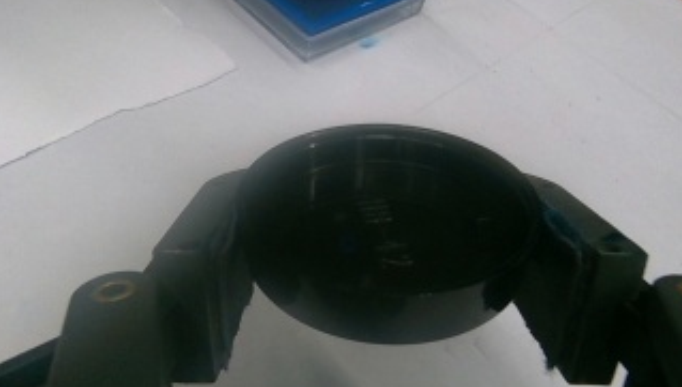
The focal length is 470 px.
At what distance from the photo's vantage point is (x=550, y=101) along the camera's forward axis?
0.24 metres

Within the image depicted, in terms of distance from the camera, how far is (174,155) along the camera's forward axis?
0.17 m

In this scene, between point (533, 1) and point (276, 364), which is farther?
point (533, 1)

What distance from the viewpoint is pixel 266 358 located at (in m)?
0.13

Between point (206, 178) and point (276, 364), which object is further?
point (206, 178)

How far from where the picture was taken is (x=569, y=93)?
0.24m

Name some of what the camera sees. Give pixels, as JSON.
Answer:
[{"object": "black disc", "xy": [385, 229]}]

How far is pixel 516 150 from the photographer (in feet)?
0.69

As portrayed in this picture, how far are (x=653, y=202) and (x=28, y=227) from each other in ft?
0.81

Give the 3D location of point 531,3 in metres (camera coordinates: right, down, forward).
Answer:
(0.120, -0.121, 0.293)

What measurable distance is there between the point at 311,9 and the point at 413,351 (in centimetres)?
15.4

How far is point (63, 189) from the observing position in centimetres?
15.0

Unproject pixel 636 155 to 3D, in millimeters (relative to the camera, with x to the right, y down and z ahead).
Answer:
(144, -19, 227)

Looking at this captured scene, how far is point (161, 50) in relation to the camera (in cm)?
19.7

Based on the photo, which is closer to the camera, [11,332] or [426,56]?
[11,332]

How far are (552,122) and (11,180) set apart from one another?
0.741 ft

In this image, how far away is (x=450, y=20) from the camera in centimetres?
26.0

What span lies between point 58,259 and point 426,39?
0.20 metres
